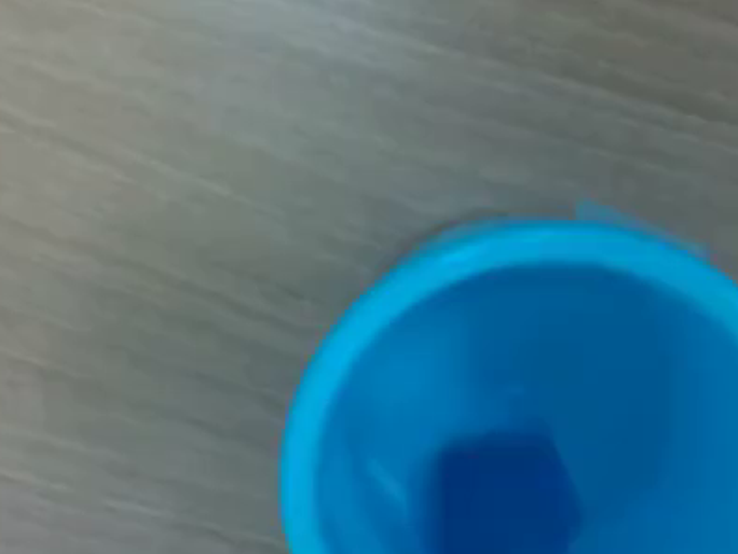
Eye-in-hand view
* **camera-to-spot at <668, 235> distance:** 27.6 centimetres
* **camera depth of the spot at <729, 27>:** 26.6 centimetres
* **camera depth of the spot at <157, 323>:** 28.5 centimetres
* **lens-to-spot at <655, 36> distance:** 26.7 centimetres
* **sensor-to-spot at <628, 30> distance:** 26.7 centimetres
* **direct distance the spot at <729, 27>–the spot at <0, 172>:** 17.4 centimetres
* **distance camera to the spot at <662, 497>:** 26.4 centimetres
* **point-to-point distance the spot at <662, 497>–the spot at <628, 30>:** 10.7 centimetres
